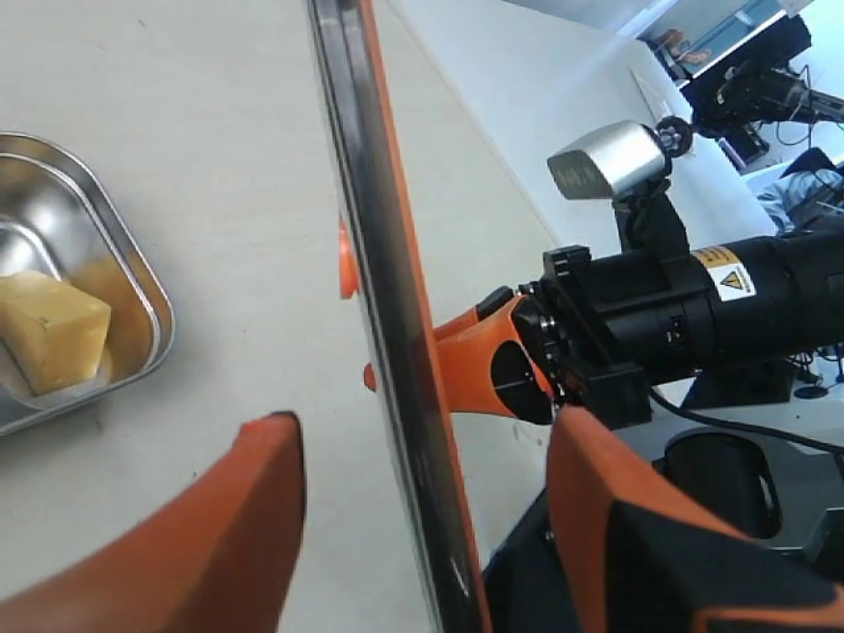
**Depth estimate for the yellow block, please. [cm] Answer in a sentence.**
The distance from the camera to the yellow block comes out to 32.2 cm.

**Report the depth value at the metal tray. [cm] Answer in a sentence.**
The camera is separated from the metal tray by 38.0 cm.

